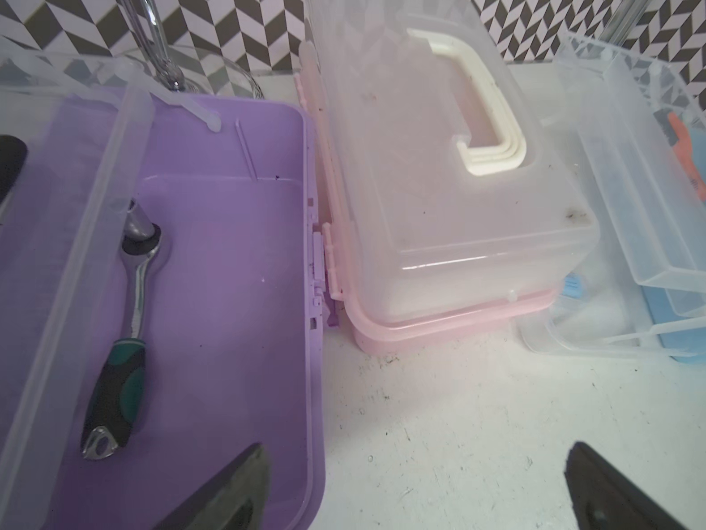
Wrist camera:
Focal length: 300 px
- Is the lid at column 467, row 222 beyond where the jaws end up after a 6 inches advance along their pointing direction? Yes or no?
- No.
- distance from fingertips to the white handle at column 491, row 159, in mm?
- Approximately 163 millimeters.
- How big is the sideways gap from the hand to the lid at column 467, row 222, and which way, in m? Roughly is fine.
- Right: 0.04 meters.
